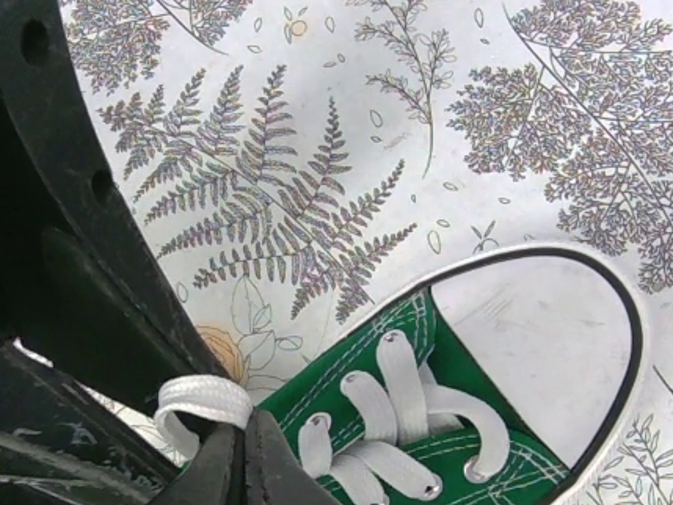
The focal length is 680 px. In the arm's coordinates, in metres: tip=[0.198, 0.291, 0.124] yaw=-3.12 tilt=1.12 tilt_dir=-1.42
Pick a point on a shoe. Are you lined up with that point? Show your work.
Shoe: at (452, 414)
Where the gripper would land if it went straight down: (332, 458)
Error right in the image ≈ 0.044 m
Error up in the image ≈ 0.010 m
Image right, in the arm's axes = (cos(yaw), sin(yaw)) = (cos(-3.12), sin(-3.12)) = (-1.000, -0.022)
Image up, in the arm's axes = (-sin(yaw), cos(yaw)) = (0.022, -1.000)
Move = error right × image right + error up × image up = 0.044 × (-1.000, -0.022) + 0.010 × (0.022, -1.000) = (-0.044, -0.011) m
Goal = tip + move = (0.198, 0.291) + (-0.044, -0.011) = (0.154, 0.280) m
Distance to move = √((-0.044)² + (-0.011)²) = 0.045 m
Lined up (within 0.02 m)? 0.045 ≥ 0.02, so no
